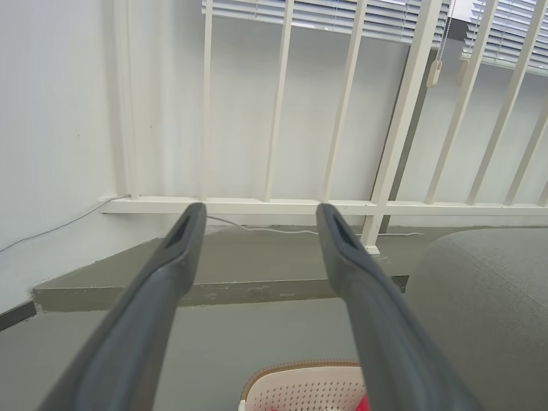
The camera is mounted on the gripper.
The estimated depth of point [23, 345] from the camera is 569 millimetres.
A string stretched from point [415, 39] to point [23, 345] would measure 1267 millimetres.
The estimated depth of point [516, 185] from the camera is 1062 millimetres.
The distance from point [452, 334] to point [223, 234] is 699 millimetres.
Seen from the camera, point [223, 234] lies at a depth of 994 millimetres.
